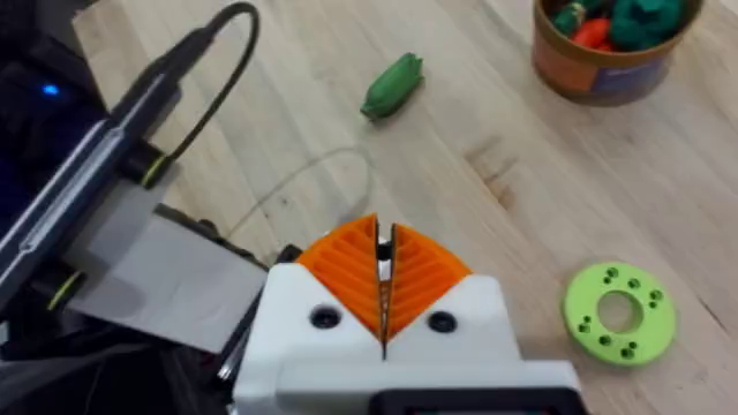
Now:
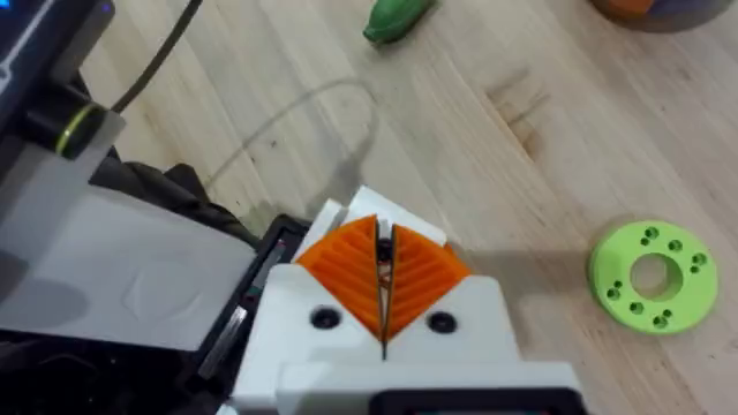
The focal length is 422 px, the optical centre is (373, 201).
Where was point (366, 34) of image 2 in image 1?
[363, 110]
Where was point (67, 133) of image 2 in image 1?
[149, 172]
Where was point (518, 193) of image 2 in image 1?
[495, 240]
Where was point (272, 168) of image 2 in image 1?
[282, 223]
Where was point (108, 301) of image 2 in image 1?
[158, 301]
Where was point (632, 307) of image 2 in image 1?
[601, 340]
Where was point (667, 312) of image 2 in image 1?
[632, 345]
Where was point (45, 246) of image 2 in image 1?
[121, 252]
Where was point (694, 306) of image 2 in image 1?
[655, 337]
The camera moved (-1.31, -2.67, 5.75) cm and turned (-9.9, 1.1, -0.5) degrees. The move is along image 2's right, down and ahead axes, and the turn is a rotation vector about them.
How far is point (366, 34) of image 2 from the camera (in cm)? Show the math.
Match in image 1: (363, 110)
Lens distortion: small
Without the rotation = (363, 110) rotated by (9.9, -1.1, 0.5) degrees = (355, 30)
Parallax in x = 355 - 366 = -11 px
Pixels from centre = 355 - 373 = -18 px
Depth = (focal length · move right - pixels from centre · move ahead) / parallax = (422 · (-1.31) - (-18) · 5.75) / (-11) = (-552.82 - (-103.5)) / (-11) = -449.32 / (-11) = 40.8 cm
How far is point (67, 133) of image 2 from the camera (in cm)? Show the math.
Match in image 1: (149, 172)
Lens distortion: small
Without the rotation = (149, 172) rotated by (9.9, -1.1, 0.5) degrees = (133, 94)
Parallax in x = 133 - 67 = 66 px
Pixels from centre = 133 - 373 = -240 px
Depth = (focal length · move right - pixels from centre · move ahead) / parallax = (422 · (-1.31) - (-240) · 5.75) / 66 = (-552.82 - (-1380)) / 66 = 827.18 / 66 = 12.5 cm
